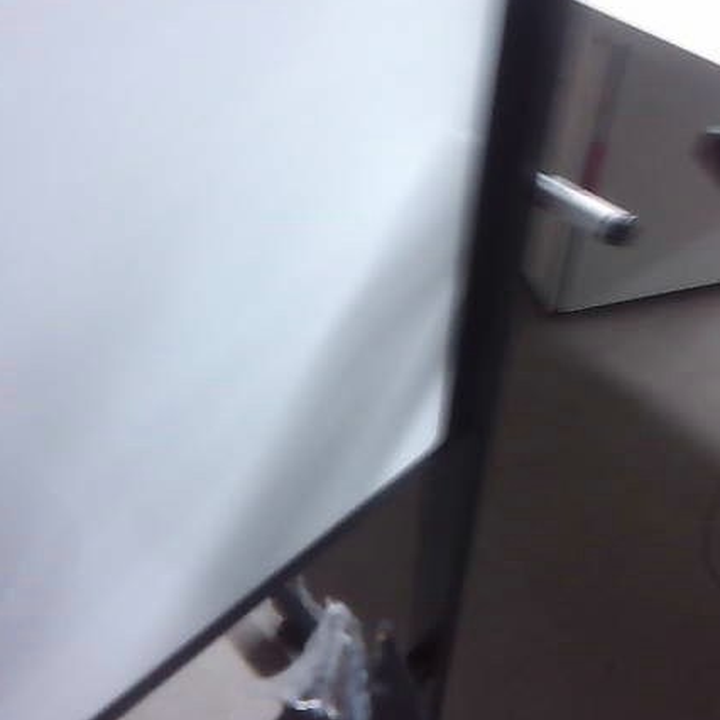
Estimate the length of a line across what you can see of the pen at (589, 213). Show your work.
True size ≈ 5.4 cm
Edge pixels: (535, 186), (635, 236)
Apparent size = √((635 - 535)² + (236 - 186)²) = 112 px
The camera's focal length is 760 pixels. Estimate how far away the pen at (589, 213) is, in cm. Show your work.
Distance from the camera = focal length × true size / apparent size = 760 × 5.4 / 112 = 36.6 cm
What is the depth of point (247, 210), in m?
0.263
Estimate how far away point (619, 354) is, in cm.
153.1
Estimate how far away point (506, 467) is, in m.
1.317
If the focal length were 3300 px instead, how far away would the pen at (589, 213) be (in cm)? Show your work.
Distance from the camera = focal length × true size / apparent size = 3300 × 5.4 / 112 = 159.1 cm
